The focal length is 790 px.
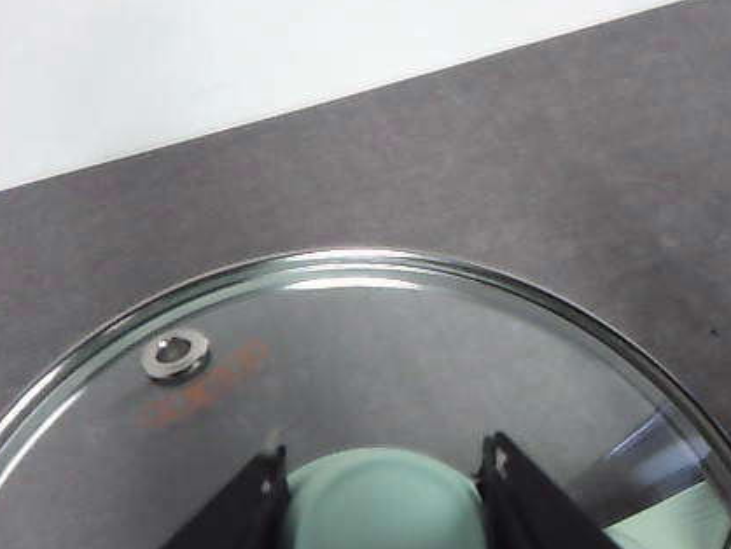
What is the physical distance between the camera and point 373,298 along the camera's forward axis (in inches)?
6.85

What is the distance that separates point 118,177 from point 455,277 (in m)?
0.431

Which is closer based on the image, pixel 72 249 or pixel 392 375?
pixel 392 375

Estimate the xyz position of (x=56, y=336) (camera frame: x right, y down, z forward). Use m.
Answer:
(-0.183, 0.037, 0.478)

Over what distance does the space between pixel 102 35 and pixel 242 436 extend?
40.0cm

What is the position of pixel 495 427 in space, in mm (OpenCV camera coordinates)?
(26, 31, 159)

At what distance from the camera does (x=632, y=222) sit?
0.544 meters

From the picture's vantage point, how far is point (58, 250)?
20.34 inches

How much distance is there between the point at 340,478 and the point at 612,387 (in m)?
0.079

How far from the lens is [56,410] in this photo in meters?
0.155

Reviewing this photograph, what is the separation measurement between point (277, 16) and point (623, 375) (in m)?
0.428

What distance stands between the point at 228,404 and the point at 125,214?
1.336 feet

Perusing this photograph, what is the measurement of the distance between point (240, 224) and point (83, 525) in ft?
1.307

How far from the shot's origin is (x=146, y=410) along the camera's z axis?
15.6 centimetres

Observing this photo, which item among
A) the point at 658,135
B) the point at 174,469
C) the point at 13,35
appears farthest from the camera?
the point at 658,135

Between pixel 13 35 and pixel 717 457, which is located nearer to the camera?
pixel 717 457

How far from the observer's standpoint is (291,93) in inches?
23.21

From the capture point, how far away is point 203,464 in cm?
15.2

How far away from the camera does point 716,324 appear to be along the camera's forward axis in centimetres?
49.5

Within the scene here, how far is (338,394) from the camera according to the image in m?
0.163

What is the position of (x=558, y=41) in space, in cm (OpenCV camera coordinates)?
(16.2, -19.5, 66.2)

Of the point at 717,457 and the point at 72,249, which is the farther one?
the point at 72,249

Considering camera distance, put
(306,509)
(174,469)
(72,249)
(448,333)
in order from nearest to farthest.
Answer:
(306,509)
(174,469)
(448,333)
(72,249)
